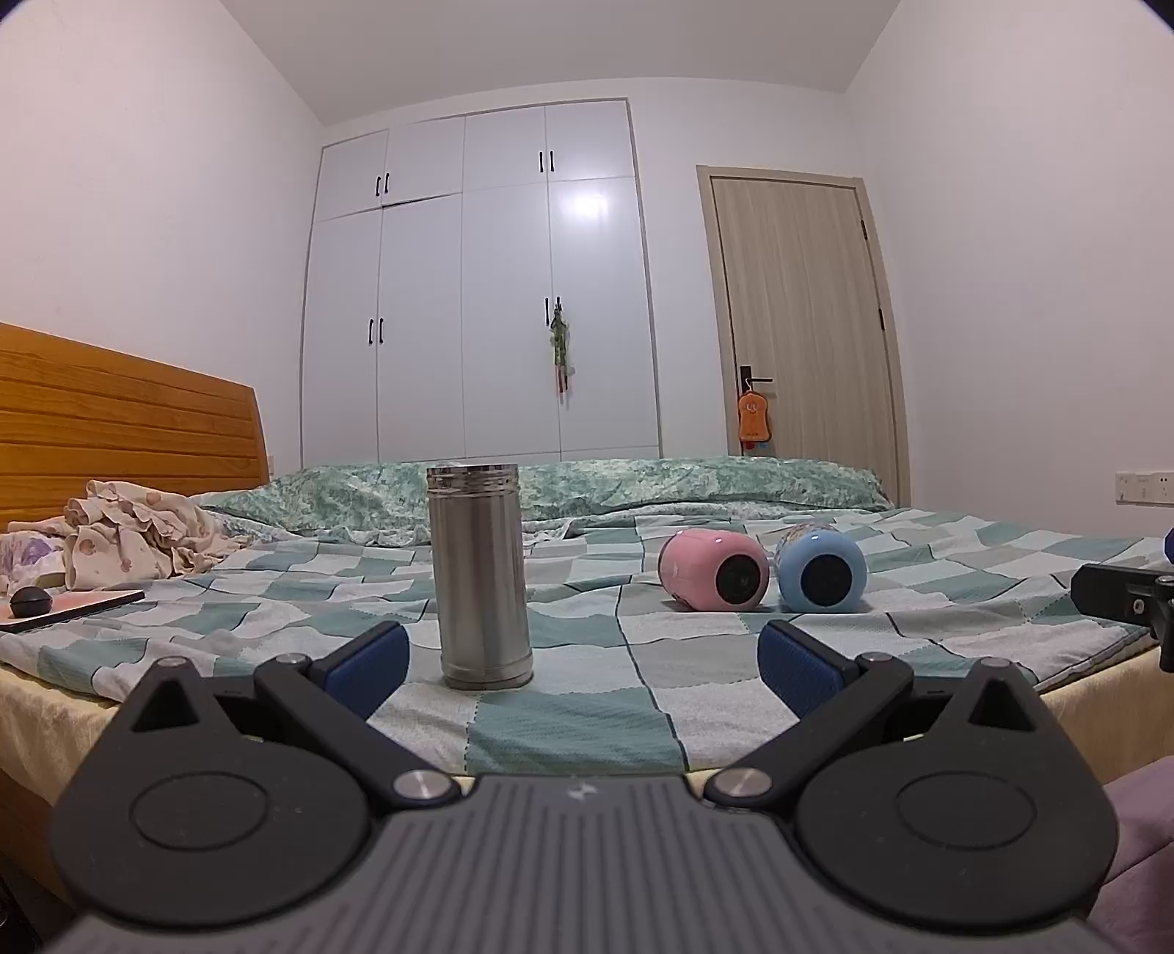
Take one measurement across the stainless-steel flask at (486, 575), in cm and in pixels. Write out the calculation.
True size: about 5.9 cm
Edge pixels: (434, 580), (524, 573)
Size in pixels = sqrt((524 - 434)^2 + (580 - 573)^2) = 90 px
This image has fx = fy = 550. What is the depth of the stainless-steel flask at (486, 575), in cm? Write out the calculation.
Depth = focal length * true size / size in pixels = 550 * 5.9 / 90 = 36.1 cm
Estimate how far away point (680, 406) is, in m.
2.42
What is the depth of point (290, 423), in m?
2.39
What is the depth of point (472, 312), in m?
2.45
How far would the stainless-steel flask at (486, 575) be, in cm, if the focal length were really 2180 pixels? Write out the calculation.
Depth = focal length * true size / size in pixels = 2180 * 5.9 / 90 = 142.9 cm
